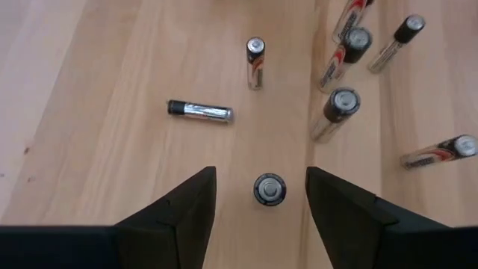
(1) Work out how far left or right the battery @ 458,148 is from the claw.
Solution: 9.0 cm to the right
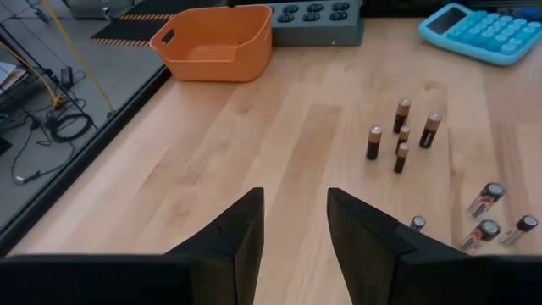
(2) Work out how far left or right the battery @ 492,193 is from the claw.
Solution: 18.2 cm to the right
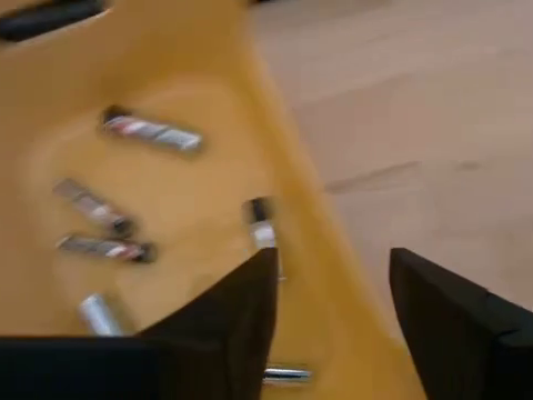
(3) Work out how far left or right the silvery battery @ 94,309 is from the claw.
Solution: 11.0 cm to the left
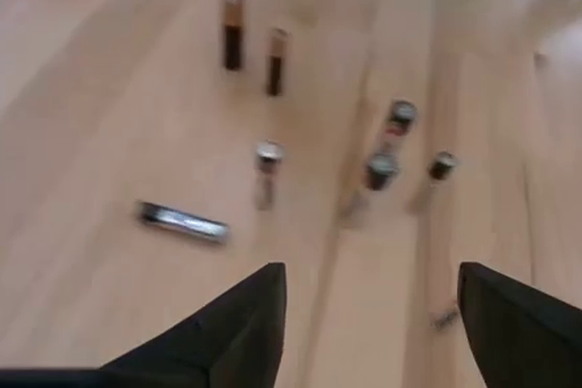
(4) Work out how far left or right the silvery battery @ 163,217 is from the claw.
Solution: 9.3 cm to the left
